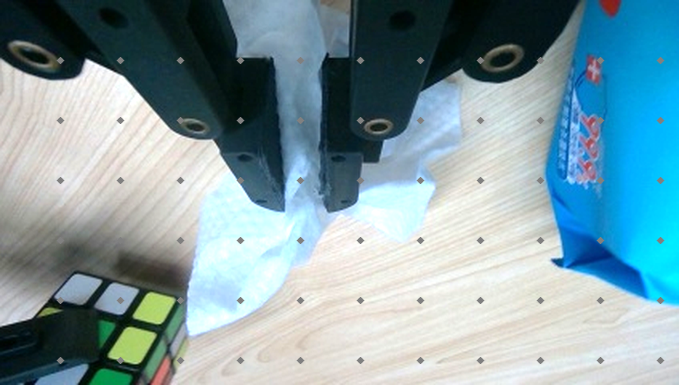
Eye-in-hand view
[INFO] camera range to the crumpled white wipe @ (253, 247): 10 cm
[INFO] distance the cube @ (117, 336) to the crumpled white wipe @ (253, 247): 11 cm
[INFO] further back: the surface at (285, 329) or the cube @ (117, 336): The surface at (285, 329)
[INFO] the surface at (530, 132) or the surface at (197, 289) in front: The surface at (197, 289)
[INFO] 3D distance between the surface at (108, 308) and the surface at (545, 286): 21 cm
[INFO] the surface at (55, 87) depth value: 14 cm
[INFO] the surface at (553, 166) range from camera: 12 cm
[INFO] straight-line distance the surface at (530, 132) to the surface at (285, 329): 19 cm
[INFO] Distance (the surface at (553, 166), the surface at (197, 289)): 12 cm
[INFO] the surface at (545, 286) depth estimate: 17 cm
